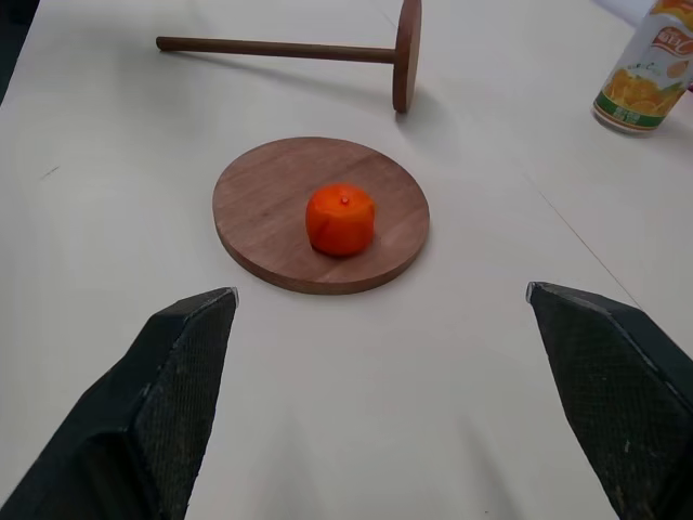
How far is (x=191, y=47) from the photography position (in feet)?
1.307

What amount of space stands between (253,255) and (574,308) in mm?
186

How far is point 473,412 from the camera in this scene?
0.208 meters

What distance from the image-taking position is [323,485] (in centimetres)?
17.6

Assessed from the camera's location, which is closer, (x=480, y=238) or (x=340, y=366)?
(x=340, y=366)

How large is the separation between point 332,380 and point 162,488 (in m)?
0.148

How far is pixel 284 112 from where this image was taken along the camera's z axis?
36.0 centimetres

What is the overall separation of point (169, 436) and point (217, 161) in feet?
0.880

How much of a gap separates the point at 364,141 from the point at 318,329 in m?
0.183

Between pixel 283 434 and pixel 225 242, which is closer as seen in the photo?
pixel 283 434

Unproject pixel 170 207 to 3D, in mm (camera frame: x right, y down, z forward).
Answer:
(-109, -34, 271)

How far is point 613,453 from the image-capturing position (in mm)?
72

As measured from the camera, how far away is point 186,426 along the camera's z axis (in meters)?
0.072

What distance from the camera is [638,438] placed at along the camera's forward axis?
6.6cm

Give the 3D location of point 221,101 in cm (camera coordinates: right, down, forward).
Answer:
(-10.1, -13.5, 36.0)

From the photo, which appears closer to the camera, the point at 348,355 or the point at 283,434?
the point at 283,434

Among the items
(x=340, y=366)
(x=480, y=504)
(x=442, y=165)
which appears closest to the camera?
(x=480, y=504)

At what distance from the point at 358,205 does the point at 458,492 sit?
5.85 inches

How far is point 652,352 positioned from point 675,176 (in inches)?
16.12

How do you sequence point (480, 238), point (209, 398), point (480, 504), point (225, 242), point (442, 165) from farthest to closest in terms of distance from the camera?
point (442, 165), point (480, 238), point (225, 242), point (480, 504), point (209, 398)

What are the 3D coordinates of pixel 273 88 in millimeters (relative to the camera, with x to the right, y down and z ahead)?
(-61, -155, 383)

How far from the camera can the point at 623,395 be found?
0.070 metres

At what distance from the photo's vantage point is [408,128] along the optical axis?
36.8cm
